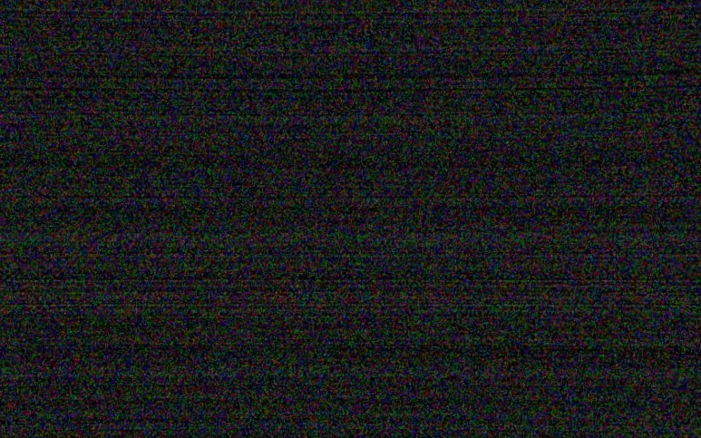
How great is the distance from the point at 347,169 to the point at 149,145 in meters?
5.51

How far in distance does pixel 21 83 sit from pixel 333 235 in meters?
13.2

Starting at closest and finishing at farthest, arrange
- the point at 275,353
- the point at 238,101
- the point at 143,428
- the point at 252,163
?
the point at 143,428 → the point at 275,353 → the point at 252,163 → the point at 238,101

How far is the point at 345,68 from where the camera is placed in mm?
20851

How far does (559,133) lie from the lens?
683 inches

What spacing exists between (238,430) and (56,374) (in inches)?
185

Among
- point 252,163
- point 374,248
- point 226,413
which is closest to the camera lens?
point 226,413

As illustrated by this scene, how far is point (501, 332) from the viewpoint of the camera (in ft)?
42.6

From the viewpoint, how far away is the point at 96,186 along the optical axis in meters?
22.0

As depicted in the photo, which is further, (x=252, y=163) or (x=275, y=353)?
(x=252, y=163)

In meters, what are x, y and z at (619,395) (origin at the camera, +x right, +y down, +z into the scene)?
(2.99, 1.90, 10.11)

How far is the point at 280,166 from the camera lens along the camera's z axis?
63.9 feet

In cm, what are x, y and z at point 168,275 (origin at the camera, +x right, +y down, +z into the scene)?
(-415, 122, 1992)

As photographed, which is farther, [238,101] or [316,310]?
[238,101]

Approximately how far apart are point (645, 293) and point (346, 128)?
7.58 metres

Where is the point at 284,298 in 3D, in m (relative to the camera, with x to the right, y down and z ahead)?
(-1.31, 1.50, 17.22)

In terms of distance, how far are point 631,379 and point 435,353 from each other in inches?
137

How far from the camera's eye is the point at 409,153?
1860 cm

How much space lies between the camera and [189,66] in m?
20.4

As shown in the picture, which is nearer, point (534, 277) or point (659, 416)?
point (659, 416)

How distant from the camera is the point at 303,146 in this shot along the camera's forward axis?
19.5m

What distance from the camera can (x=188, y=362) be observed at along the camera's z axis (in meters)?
13.0

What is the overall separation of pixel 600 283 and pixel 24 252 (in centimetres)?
1506
